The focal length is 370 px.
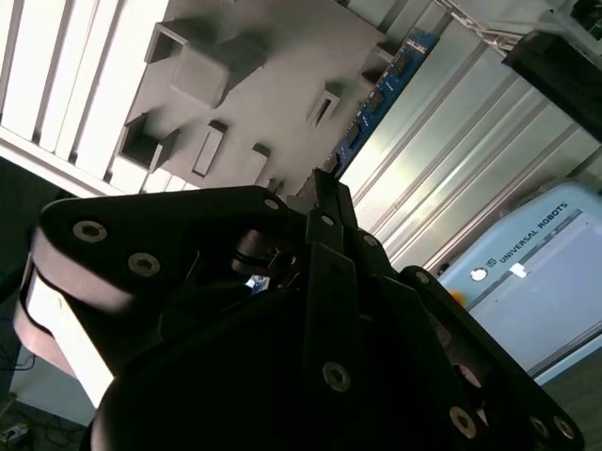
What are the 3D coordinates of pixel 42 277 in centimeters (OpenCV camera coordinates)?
(-5.3, 1.1, 7.5)

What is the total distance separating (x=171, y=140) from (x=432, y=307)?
0.31 m

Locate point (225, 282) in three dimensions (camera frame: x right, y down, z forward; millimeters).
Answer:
(-22, 17, 108)

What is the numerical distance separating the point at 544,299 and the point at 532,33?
32.2 cm

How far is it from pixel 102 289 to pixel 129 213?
0.072 ft

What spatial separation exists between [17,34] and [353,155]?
35.8 centimetres

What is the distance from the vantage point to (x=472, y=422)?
0.07m

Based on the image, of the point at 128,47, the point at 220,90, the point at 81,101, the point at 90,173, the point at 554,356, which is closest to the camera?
the point at 220,90

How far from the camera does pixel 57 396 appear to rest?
187.7 centimetres

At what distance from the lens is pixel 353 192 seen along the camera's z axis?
15.39 inches

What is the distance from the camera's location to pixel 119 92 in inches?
14.04

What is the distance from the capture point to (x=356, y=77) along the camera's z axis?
32.8 centimetres

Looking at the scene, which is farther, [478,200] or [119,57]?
[478,200]

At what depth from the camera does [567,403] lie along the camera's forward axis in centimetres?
180.6

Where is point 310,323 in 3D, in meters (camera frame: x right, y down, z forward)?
(0.002, 0.021, 0.076)

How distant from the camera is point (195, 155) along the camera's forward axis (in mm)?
374

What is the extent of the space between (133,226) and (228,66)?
0.15 m

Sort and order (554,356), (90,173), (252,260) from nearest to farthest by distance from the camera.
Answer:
(252,260) → (90,173) → (554,356)

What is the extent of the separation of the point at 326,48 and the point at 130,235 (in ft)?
0.95

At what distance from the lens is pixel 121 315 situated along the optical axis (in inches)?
2.83

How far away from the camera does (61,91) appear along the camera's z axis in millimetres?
361

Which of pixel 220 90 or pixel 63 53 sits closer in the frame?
pixel 220 90

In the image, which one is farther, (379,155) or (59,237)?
(379,155)
